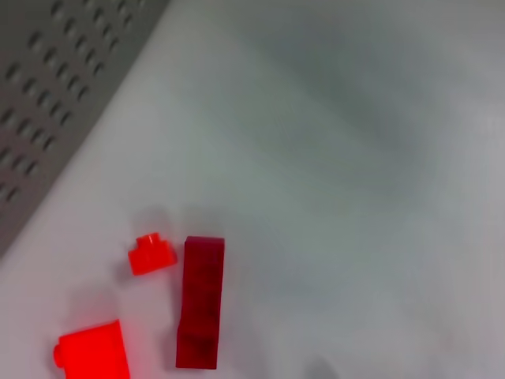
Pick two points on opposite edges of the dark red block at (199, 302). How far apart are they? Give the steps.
Real size ≈ 1.5 cm
Opposite edges: (182, 301), (220, 304)
Size in pixels = √((220 - 182)² + (304 - 301)²) = 38 px
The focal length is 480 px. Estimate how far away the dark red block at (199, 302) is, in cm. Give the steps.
Depth = focal length × real size / size in pixels = 480 × 1.5 / 38 = 18.9 cm
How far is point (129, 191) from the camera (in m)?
0.20
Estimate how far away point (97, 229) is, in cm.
19.5
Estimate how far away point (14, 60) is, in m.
0.12
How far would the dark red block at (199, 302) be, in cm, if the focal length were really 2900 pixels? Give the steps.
Depth = focal length × real size / size in pixels = 2900 × 1.5 / 38 = 114.5 cm
